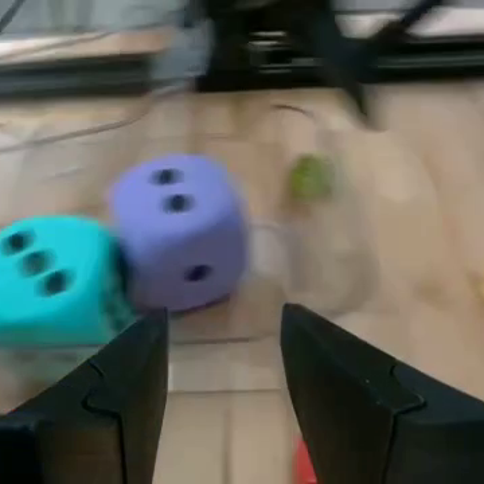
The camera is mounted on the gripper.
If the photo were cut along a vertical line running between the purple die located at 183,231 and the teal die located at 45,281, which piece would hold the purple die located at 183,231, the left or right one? right
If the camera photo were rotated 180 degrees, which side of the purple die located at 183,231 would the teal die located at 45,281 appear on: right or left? right
